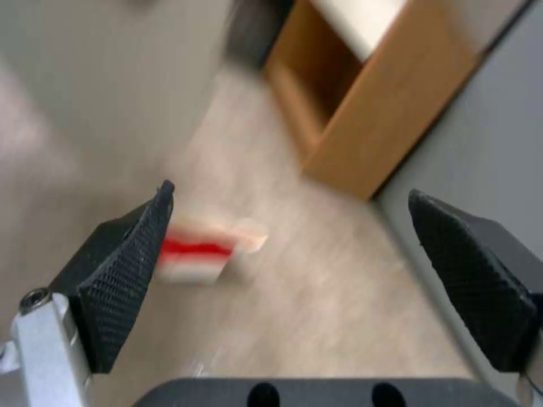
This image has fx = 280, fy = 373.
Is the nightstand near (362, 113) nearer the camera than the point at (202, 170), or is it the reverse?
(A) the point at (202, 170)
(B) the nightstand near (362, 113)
(A) the point at (202, 170)
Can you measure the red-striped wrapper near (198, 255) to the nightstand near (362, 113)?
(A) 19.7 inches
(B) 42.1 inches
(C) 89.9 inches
(A) 19.7 inches
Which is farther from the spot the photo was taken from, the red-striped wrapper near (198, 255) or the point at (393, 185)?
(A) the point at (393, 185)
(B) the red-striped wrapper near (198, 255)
(A) the point at (393, 185)
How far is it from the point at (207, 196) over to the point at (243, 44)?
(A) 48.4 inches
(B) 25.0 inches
(B) 25.0 inches
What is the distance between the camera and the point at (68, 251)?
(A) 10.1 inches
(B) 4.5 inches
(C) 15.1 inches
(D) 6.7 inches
(A) 10.1 inches
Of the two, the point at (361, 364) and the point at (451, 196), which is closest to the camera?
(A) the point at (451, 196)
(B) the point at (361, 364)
(B) the point at (361, 364)
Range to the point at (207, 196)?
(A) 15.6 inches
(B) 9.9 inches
(A) 15.6 inches
